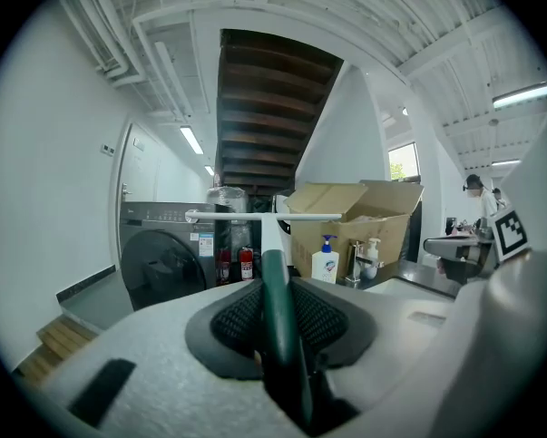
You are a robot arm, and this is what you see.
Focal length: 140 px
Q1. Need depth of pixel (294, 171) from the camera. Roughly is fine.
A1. Pixel (294, 171) sits about 230 cm away.

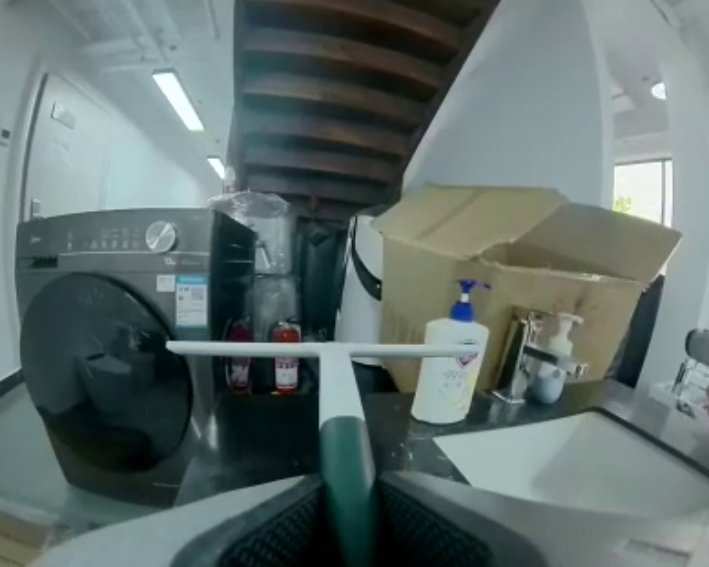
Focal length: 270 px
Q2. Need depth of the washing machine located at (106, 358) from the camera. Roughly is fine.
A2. The washing machine located at (106, 358) sits about 45 cm away.

